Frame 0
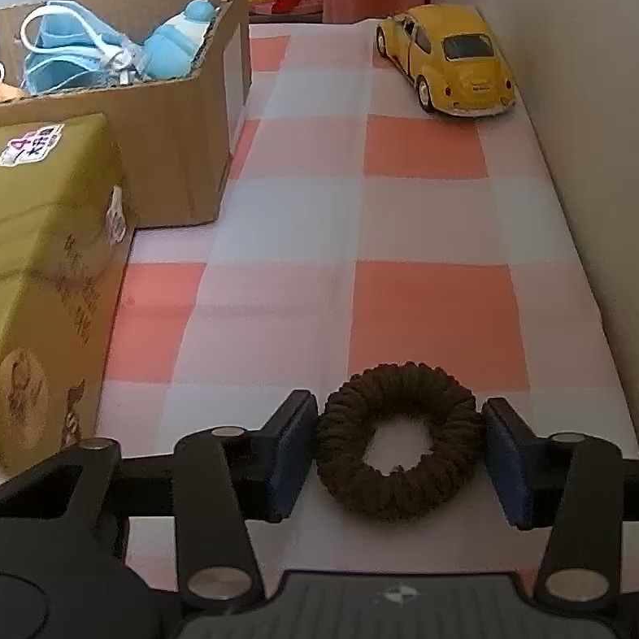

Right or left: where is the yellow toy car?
right
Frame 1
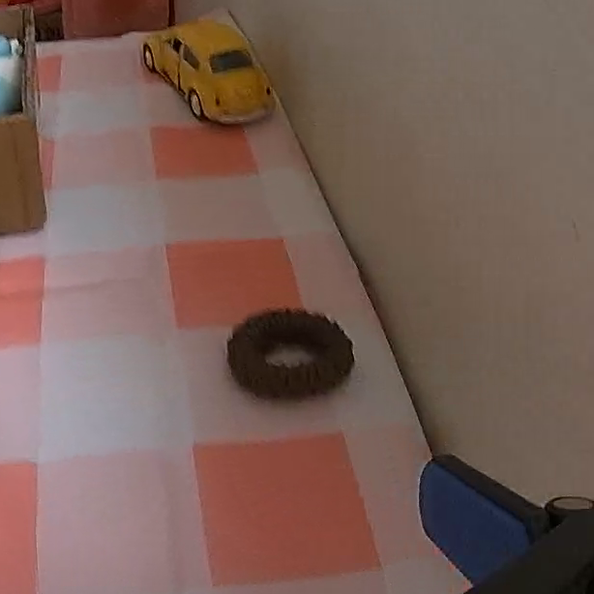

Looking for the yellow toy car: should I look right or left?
left
